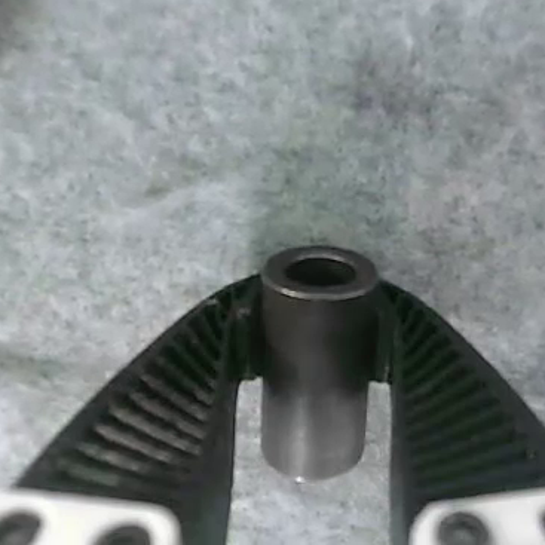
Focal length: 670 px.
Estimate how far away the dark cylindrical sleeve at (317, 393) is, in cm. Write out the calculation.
True span ~ 3.9 cm
Endpoints: (313, 480), (325, 246)
Span in the image = sqrt((325 - 313)**2 + (480 - 246)**2) = 234 px
Distance = focal length * true span / span in the image = 670 * 3.9 / 234 = 11.2 cm
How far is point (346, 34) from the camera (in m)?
0.107
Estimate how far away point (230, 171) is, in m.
0.116
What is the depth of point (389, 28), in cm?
10.6
